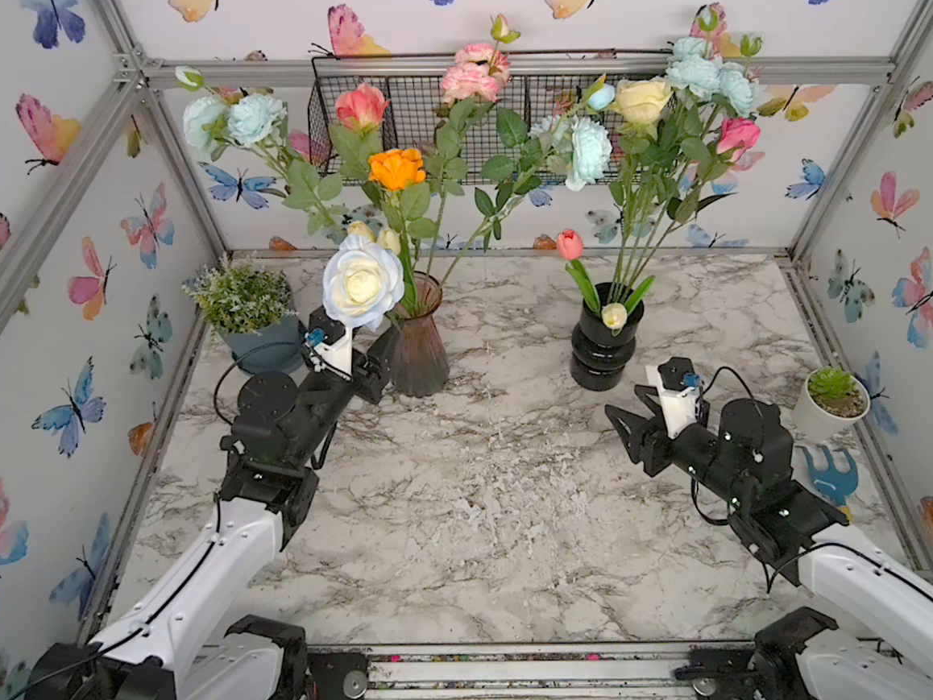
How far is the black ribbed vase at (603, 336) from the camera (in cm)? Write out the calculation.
Opposite edges: (574, 327), (632, 345)
Actual size ~ 9.5 cm
Size in pixels = sqrt((632 - 574)**2 + (345 - 327)**2) = 61 px
Focal length ~ 610 px
Depth = focal length * actual size / size in pixels = 610 * 9.5 / 61 = 95.0 cm
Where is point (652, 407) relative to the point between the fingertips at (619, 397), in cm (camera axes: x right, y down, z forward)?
4.2, 1.2, -0.5
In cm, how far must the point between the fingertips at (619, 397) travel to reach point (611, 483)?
19.1
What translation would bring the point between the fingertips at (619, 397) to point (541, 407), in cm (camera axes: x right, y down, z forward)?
-8.3, 4.5, 20.1
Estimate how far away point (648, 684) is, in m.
0.764
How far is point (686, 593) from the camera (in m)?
0.826
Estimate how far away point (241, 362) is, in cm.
104.3
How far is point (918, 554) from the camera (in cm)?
87.5
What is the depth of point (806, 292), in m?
1.225
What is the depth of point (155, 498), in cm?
91.2
